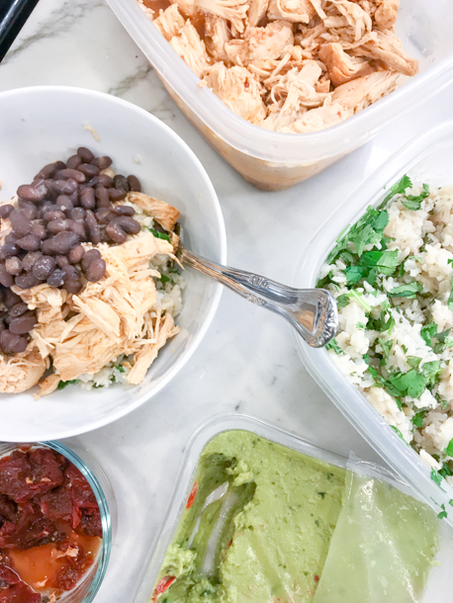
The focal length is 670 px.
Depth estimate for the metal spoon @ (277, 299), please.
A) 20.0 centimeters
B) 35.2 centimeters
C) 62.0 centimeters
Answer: B)
